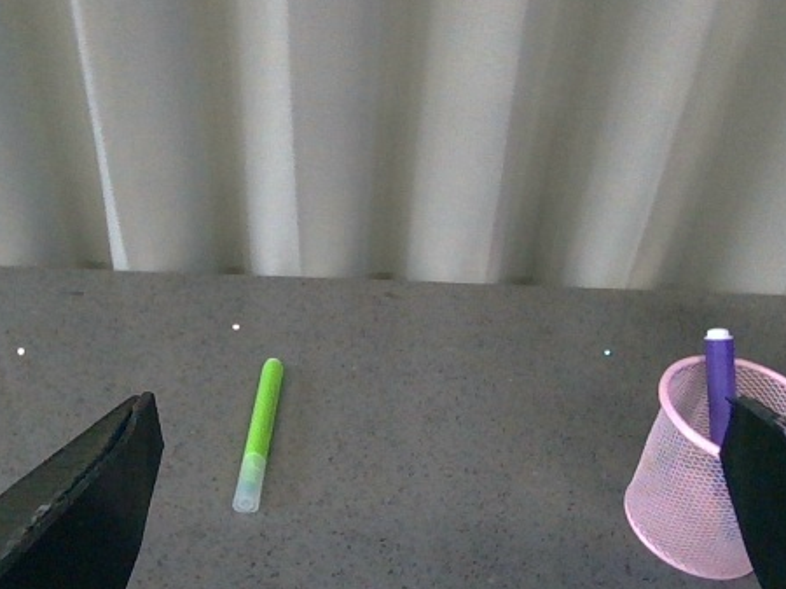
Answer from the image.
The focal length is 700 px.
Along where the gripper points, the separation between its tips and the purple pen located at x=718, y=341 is 25 centimeters.
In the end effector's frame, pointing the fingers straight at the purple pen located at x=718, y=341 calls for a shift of 19 centimeters to the right and 16 centimeters down.
